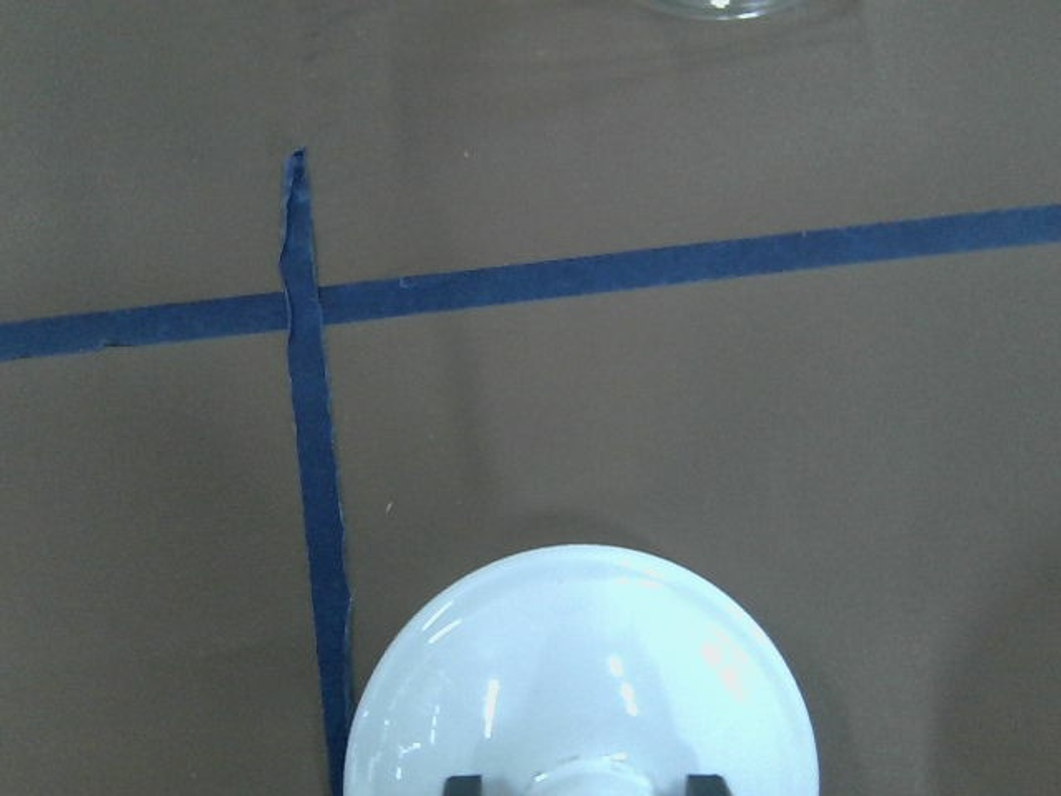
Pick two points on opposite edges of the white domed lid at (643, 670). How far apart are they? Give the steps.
Real size ≈ 9.3 cm
Opposite edges: (377, 670), (788, 670)
Size in pixels = 788 - 377 = 411 px
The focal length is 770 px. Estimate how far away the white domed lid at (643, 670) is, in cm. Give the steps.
Depth = focal length × real size / size in pixels = 770 × 9.3 / 411 = 17.4 cm
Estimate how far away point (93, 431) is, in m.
0.191
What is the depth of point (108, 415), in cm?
19.1
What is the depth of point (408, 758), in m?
0.168
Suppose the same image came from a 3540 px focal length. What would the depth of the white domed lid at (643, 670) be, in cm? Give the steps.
Depth = focal length × real size / size in pixels = 3540 × 9.3 / 411 = 80.1 cm
